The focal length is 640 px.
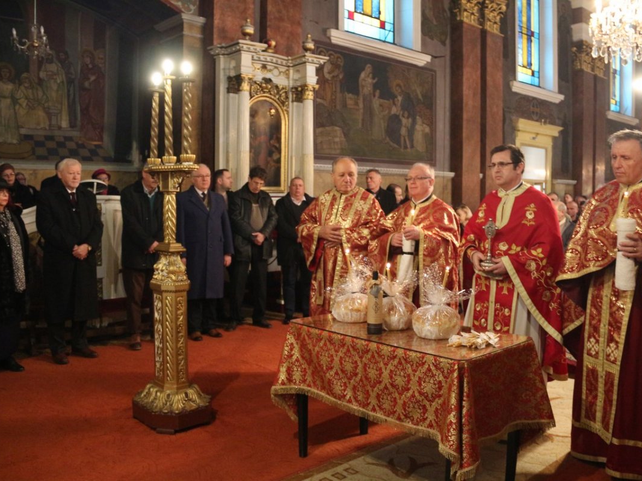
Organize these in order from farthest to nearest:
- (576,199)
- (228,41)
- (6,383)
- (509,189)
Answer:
1. (576,199)
2. (228,41)
3. (6,383)
4. (509,189)

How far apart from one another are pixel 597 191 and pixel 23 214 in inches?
210

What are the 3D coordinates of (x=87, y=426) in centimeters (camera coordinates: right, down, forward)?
(-149, 119, 411)

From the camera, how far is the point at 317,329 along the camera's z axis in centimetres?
340

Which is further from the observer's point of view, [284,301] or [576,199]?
[576,199]

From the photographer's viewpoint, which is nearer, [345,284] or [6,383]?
[345,284]

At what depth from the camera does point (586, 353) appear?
141 inches

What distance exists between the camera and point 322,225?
4997 mm

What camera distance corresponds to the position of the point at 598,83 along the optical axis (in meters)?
17.5

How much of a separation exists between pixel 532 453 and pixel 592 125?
15628mm

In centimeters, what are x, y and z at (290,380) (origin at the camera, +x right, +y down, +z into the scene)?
(-17, 78, 356)

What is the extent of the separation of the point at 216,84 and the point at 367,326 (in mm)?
6592

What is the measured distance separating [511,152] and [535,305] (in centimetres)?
93

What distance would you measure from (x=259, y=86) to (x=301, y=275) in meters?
3.10

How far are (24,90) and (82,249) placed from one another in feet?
16.5

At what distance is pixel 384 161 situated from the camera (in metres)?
12.0

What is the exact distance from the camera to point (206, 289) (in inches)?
260

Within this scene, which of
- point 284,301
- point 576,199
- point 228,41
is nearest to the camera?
point 284,301

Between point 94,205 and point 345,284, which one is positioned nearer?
point 345,284

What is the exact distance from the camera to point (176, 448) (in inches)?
148

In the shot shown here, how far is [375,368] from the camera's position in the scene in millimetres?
3091

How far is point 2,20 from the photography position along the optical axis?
368 inches

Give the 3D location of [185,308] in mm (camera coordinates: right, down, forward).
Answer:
(-882, 441, 4189)
